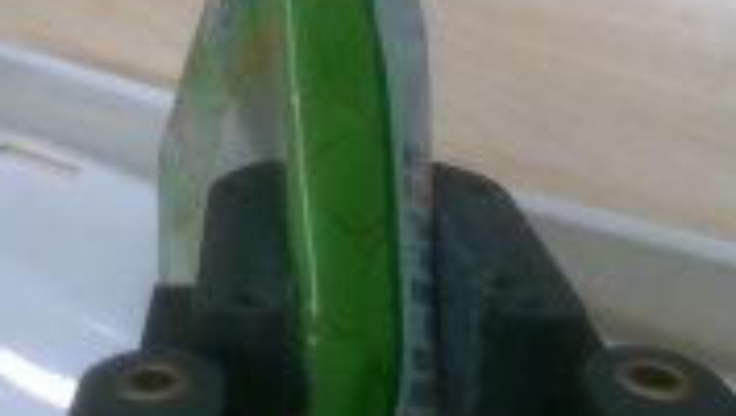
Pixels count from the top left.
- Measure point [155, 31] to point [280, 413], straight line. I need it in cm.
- 24.4 centimeters
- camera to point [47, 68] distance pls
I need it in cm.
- 24.2 centimeters
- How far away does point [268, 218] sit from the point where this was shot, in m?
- 0.092 meters
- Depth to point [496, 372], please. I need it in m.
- 0.078 meters
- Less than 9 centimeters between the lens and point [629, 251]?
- No
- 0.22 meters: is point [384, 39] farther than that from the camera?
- No
